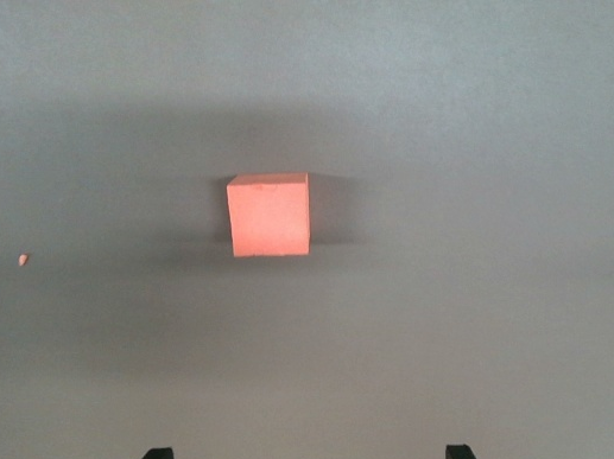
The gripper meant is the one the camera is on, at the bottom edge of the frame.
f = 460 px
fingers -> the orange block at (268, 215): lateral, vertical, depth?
From the current fingertip position, the orange block at (268, 215) is reached by moving 4.5 cm left, 9.2 cm up and 21.8 cm forward.
